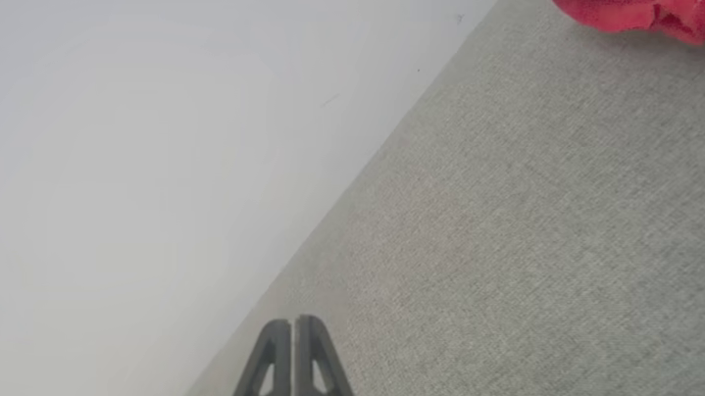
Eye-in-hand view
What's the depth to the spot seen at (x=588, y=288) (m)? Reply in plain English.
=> The depth of the spot seen at (x=588, y=288) is 0.191 m.
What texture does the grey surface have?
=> Finely speckled, like woven fabric
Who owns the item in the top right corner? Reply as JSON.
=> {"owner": null, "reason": "can't tell from the photo"}
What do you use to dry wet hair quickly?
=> A hair dryer
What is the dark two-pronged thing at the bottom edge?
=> It looks like the fingers of the gripper.
